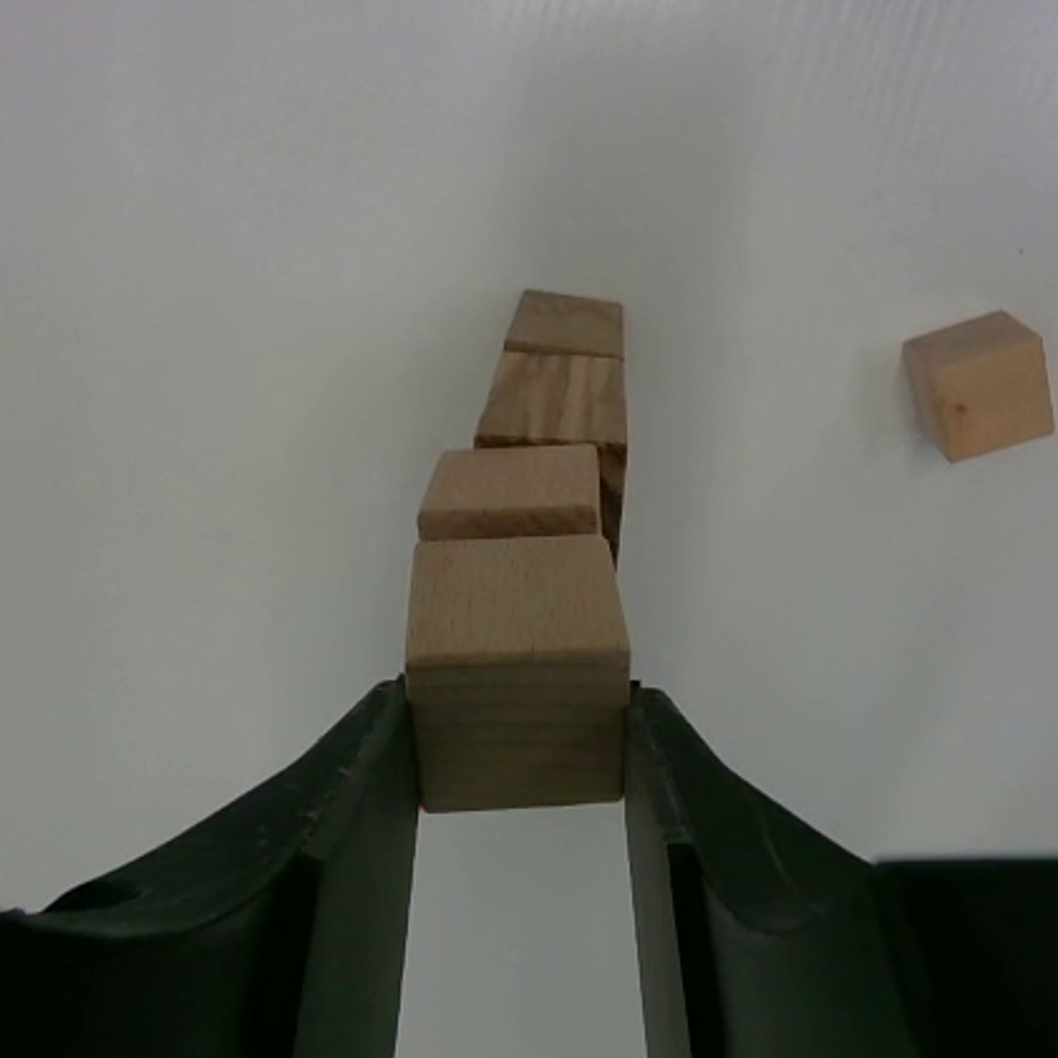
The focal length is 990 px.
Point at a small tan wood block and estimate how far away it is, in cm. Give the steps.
Position in the image: (976, 371)
Edge pixels: (965, 323), (1000, 446)
Apparent size = √((1000 - 965)² + (446 - 323)²) = 128 px
Physical size ≈ 3.7 cm
Distance from the camera = focal length · physical size / apparent size = 990 · 3.7 / 128 = 28.6 cm
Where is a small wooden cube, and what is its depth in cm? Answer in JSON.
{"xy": [550, 401], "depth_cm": 20.6}
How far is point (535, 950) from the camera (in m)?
0.422
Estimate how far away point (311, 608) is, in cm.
34.5
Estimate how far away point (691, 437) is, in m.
0.309
